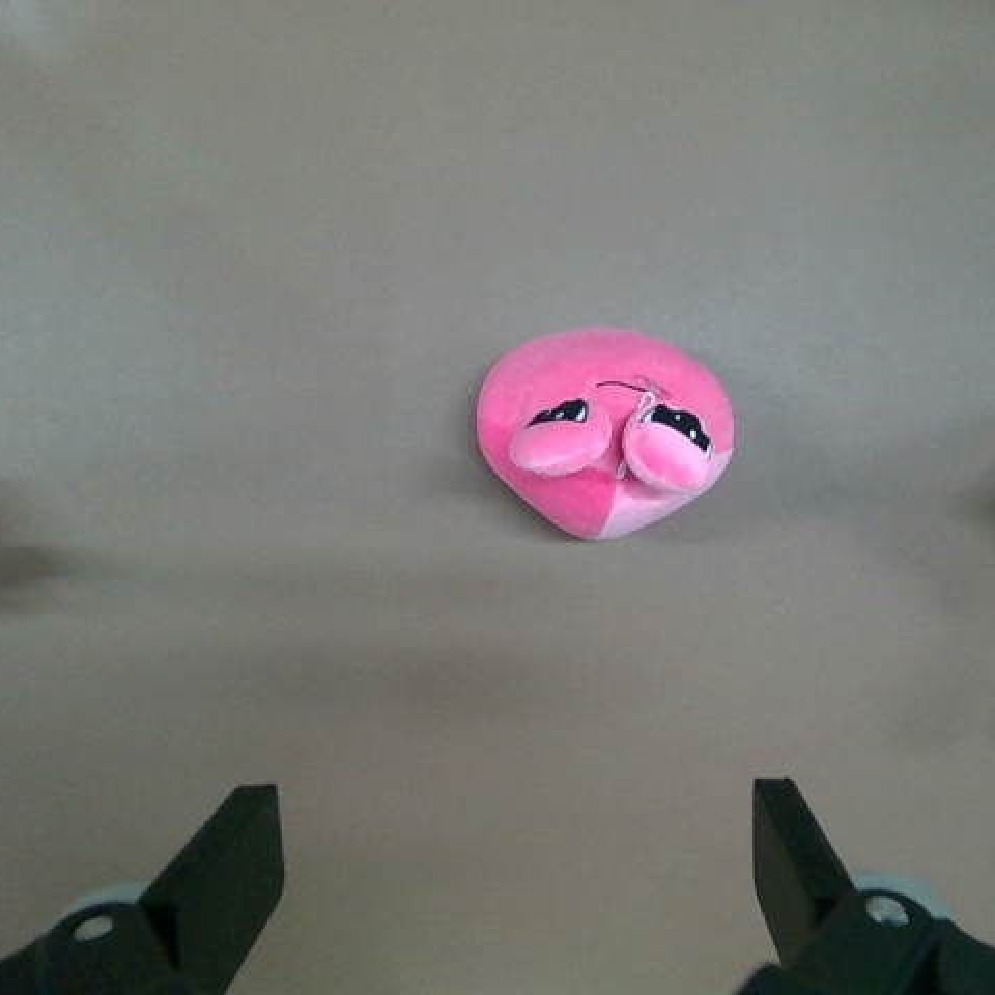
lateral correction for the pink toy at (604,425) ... right
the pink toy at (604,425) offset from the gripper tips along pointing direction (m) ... 0.32
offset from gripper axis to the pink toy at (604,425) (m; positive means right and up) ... 0.03, 0.07
